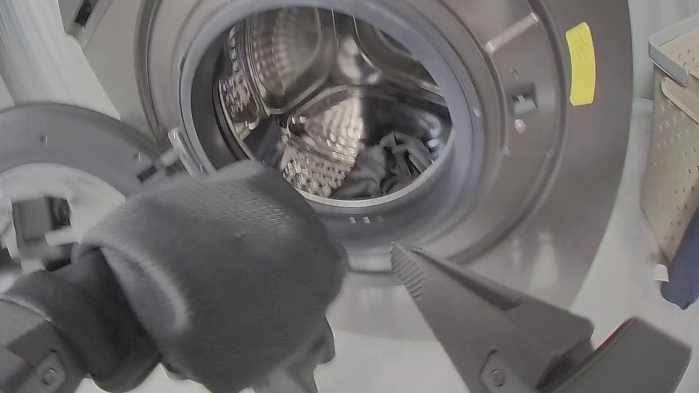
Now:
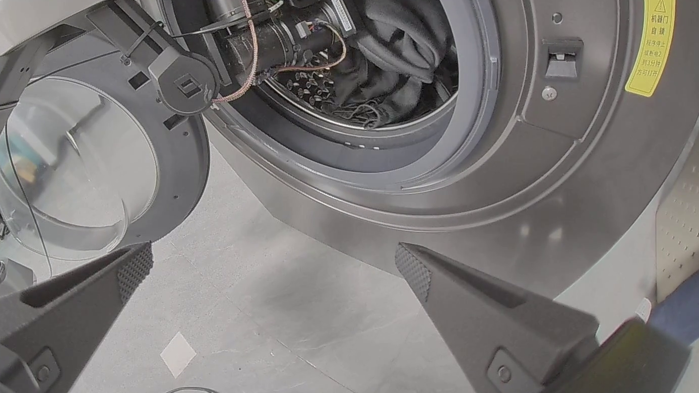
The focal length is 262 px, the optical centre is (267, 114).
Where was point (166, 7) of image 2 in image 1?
[185, 101]
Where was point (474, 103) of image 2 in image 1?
[469, 148]
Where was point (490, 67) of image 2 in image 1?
[475, 119]
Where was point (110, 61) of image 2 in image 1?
[121, 152]
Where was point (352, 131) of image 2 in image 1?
[356, 207]
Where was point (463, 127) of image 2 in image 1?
[463, 170]
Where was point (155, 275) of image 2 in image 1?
[144, 390]
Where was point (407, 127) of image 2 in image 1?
[407, 192]
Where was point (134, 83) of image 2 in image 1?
[143, 175]
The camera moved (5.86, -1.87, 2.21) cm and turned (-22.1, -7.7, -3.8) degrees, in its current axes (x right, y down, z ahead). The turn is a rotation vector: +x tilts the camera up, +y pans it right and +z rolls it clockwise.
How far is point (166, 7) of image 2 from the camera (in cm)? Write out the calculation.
In image 1: (185, 101)
Lens distortion: too large to triangulate
Estimated depth ~ 26.6 cm
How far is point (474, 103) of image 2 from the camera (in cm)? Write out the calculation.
In image 1: (469, 148)
Lens distortion: too large to triangulate
Estimated depth ~ 12.9 cm
